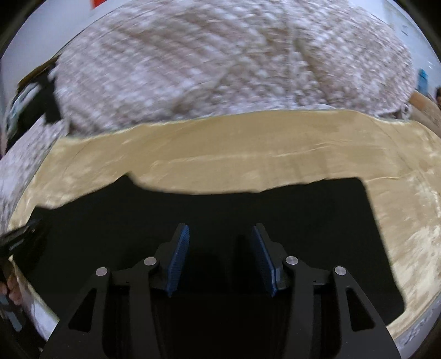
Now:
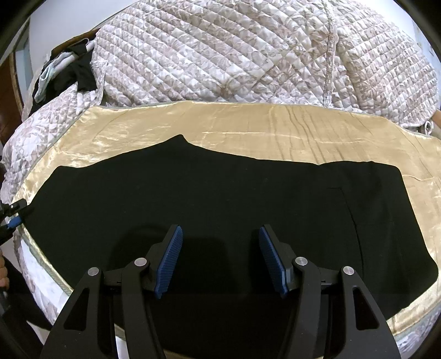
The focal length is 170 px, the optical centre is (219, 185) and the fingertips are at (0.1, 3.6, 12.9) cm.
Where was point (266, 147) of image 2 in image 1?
[211, 174]
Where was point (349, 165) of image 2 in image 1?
[299, 189]
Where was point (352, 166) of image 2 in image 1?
[302, 189]
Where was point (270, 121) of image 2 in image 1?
[222, 138]
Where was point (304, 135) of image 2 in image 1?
[257, 151]
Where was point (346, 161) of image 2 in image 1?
[296, 183]
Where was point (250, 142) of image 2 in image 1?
[197, 169]
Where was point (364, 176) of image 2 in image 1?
[317, 197]
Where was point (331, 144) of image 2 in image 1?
[286, 157]
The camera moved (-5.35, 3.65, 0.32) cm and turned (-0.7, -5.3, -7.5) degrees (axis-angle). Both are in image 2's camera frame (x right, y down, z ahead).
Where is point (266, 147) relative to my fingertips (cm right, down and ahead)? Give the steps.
In image 1: (211, 174)
Lens distortion: small
With the camera's turn undone = (211, 174) rotated by (0.7, 5.3, 7.5) degrees = (228, 172)
Disparity in x = 228 - 266 = -38 px
Pixels from centre = 228 - 219 = 9 px
Depth = (focal length · move right - pixels from centre · move ahead) / disparity = (170 · (-5.35) - 9 · 0.32) / (-38) = (-909.5 - 2.88) / (-38) = -912.38 / (-38) = 24.0 cm
Right of the camera ≈ 6.9 cm
Down from the camera ≈ -5.6 cm
Offset = (right, down, depth) - fingertips = (6.9, -5.6, 24.0) - (0.1, 3.6, 12.9) = (6.8, -9.2, 11.1) cm
Is that point where the fingertips would close? no
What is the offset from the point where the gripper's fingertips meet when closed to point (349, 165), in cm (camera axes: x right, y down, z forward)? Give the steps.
In image 1: (299, 189)
Lens distortion: too large to triangulate
Estimated depth ≈ 16.0 cm
Right of the camera ≈ 15.7 cm
Down from the camera ≈ -2.4 cm
Offset = (right, down, depth) - fingertips = (15.7, -2.4, 16.0) - (0.1, 3.6, 12.9) = (15.6, -6.0, 3.1) cm
Is that point where the fingertips would close? no
